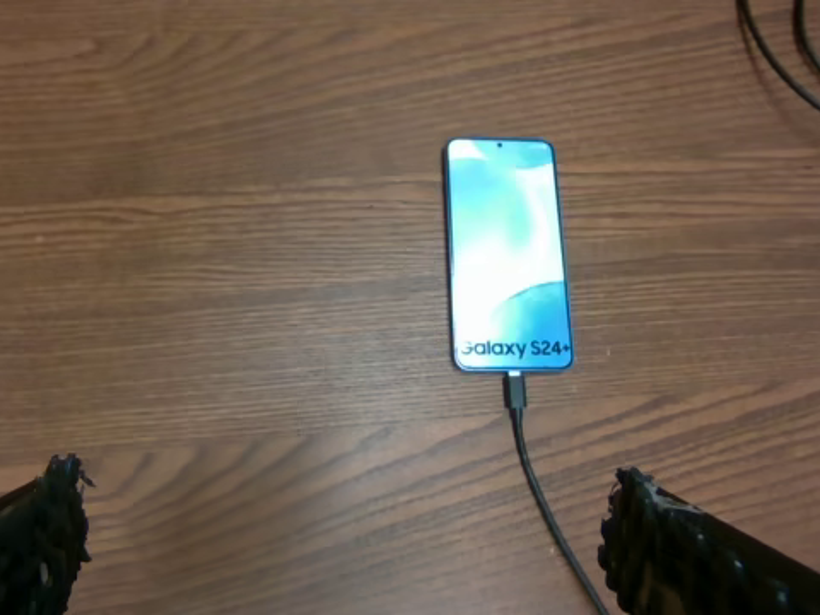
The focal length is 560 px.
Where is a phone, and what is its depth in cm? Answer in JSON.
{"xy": [506, 231], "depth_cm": 36.2}
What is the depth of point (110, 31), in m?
0.388
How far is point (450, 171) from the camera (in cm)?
37.0
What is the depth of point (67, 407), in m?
0.326
